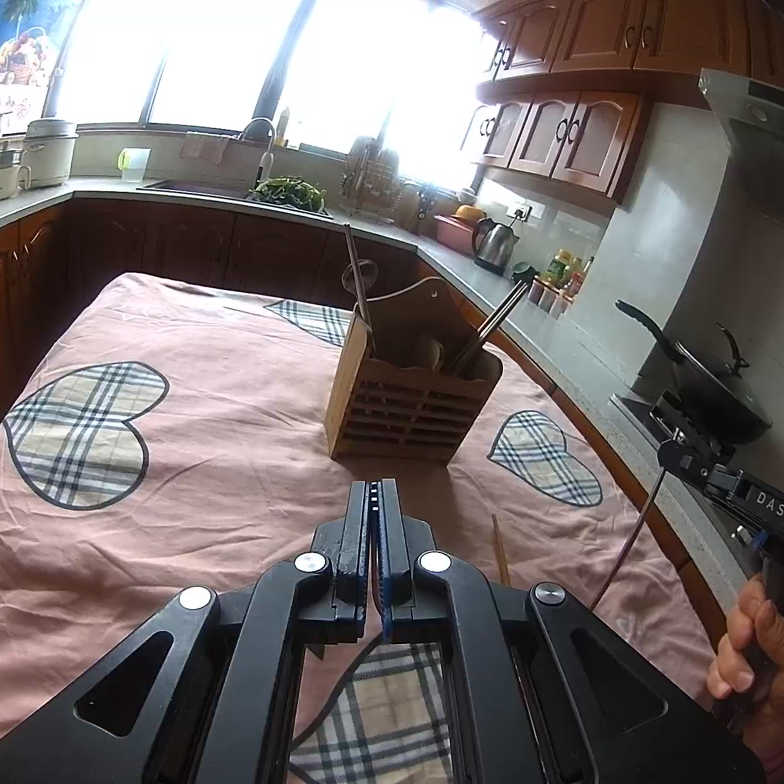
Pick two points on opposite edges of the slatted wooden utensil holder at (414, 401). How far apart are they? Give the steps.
Actual size ≈ 19.5 cm
Edge pixels: (394, 459), (445, 278)
Size in pixels = √((445 − 394)² + (459 − 278)²) = 188 px
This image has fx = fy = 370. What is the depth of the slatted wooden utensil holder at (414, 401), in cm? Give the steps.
Depth = focal length × actual size / size in pixels = 370 × 19.5 / 188 = 38.4 cm
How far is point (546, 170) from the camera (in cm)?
106.8
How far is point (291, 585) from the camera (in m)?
0.07
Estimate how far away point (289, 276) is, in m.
1.38
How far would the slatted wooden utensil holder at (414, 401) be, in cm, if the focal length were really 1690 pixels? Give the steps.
Depth = focal length × actual size / size in pixels = 1690 × 19.5 / 188 = 175.3 cm
